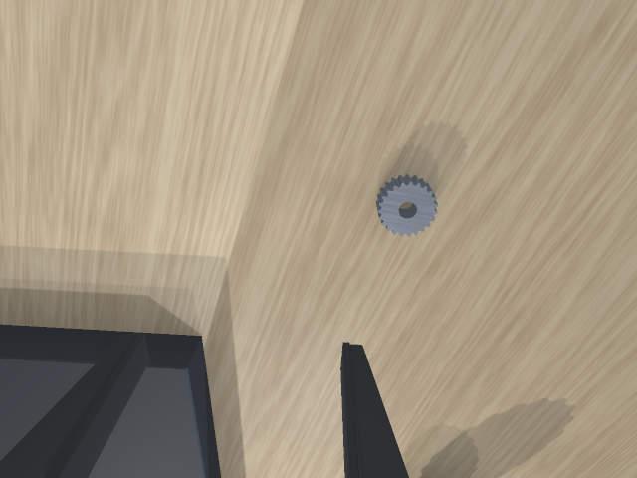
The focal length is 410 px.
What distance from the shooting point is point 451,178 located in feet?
0.597

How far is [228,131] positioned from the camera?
0.581 ft

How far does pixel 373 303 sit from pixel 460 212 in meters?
0.065

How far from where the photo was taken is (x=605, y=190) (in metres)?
0.181

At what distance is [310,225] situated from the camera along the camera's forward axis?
7.74 inches

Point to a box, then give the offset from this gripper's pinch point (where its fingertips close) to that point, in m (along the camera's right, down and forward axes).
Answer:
(151,418), offset (-0.078, 0.077, 0.141)

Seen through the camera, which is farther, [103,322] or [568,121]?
[103,322]

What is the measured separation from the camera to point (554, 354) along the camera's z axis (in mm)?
227

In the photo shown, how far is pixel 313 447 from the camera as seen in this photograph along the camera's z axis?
0.904 feet

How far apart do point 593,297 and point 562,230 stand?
46mm

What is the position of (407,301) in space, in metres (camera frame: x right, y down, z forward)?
(0.047, 0.033, 0.215)

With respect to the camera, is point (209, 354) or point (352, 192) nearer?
point (352, 192)

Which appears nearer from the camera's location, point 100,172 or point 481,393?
point 100,172

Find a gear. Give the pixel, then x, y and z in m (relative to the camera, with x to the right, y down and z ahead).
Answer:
[411,214], at (0.042, -0.011, 0.183)

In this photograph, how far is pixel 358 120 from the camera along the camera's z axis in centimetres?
17.2

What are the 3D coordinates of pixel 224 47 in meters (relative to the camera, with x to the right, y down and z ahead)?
(-0.037, -0.076, 0.161)

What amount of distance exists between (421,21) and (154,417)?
238 millimetres

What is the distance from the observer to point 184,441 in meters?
0.238

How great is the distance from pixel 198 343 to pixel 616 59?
0.233 m
